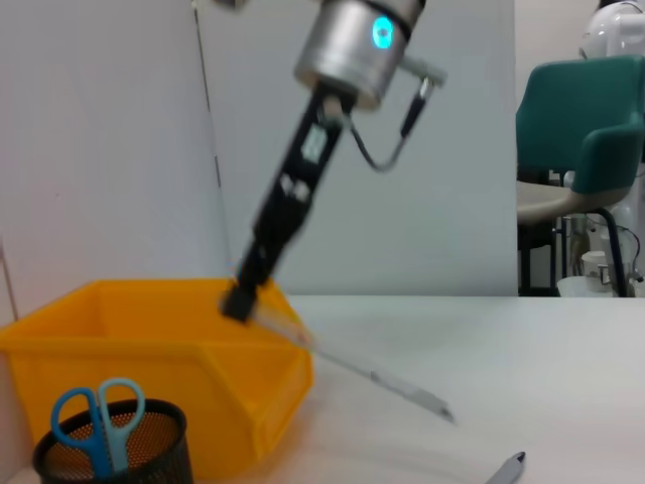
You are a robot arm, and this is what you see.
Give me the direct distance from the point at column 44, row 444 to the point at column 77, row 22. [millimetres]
416 millimeters.

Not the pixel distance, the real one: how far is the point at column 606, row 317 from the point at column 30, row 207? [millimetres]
599 millimeters.

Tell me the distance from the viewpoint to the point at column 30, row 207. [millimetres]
529 millimeters.

